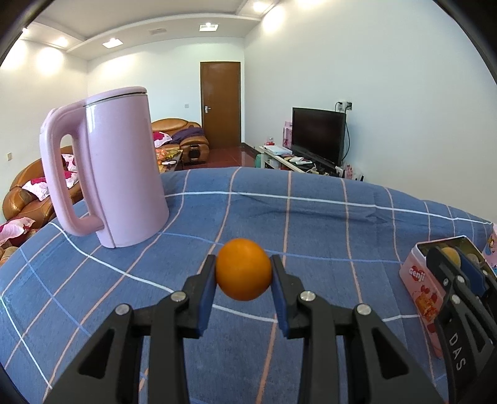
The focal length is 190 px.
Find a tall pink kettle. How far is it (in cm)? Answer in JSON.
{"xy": [109, 126], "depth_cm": 16.6}
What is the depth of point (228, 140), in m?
4.125
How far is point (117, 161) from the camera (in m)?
0.192
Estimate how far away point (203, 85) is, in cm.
336.0
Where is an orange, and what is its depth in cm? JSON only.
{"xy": [244, 274], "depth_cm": 9.8}
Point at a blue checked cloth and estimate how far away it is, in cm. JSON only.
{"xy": [345, 236], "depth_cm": 24.2}
